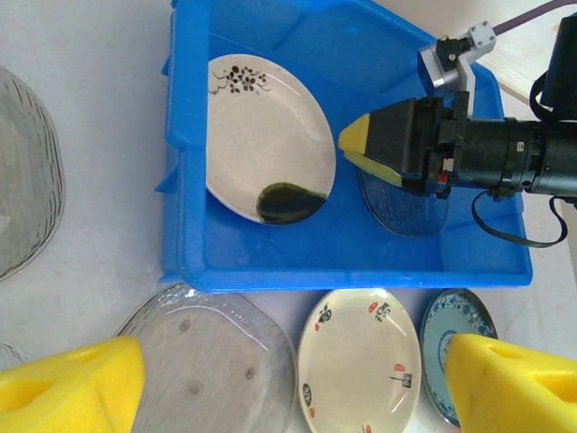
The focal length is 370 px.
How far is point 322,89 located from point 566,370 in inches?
14.13

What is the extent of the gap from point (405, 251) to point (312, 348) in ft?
0.53

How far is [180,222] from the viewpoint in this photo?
0.607 feet

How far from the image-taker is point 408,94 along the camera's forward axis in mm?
436

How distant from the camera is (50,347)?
21.9 cm

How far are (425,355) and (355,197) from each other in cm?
18.8

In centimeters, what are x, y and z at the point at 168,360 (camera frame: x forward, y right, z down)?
(25.4, -8.3, 10.0)

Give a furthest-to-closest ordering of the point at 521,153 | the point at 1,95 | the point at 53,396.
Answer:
the point at 521,153
the point at 1,95
the point at 53,396

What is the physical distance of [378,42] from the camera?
348 millimetres

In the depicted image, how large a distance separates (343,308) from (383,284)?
10.3 centimetres

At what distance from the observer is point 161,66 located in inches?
11.69

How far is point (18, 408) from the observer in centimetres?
6.6

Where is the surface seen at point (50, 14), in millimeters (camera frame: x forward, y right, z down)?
(258, -168, -143)

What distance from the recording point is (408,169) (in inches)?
11.24

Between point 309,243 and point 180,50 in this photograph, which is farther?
point 309,243

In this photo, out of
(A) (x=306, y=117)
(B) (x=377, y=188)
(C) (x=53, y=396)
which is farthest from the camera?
(B) (x=377, y=188)

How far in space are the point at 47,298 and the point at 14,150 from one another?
0.10 metres

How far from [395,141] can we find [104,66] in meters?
0.23

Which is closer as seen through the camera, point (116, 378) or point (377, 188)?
point (116, 378)

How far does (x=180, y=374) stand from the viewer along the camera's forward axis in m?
0.26

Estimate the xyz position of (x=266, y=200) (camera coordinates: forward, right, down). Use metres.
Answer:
(0.308, -0.019, -0.013)

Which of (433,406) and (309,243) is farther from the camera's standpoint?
(433,406)

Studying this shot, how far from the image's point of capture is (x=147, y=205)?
26.9cm
